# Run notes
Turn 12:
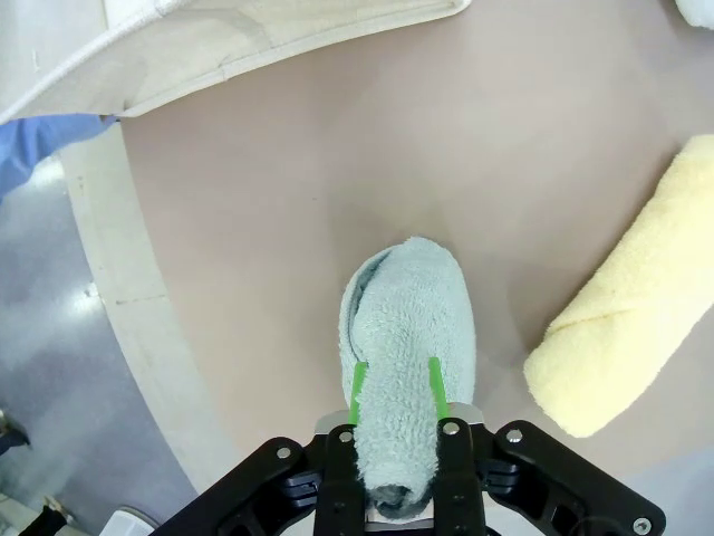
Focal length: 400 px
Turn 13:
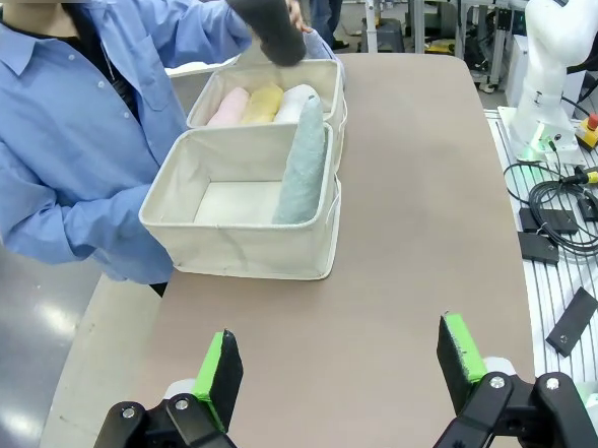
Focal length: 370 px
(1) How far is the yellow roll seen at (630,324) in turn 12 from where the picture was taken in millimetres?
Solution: ~203 millimeters
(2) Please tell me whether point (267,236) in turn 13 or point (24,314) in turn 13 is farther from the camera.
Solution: point (24,314) in turn 13
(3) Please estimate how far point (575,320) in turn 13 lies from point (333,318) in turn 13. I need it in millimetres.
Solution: ~495 millimeters
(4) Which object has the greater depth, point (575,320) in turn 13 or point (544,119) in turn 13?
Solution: point (544,119) in turn 13
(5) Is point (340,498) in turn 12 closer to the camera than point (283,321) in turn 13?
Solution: yes
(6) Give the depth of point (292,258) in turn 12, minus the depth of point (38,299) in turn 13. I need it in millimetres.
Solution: -1417 millimeters
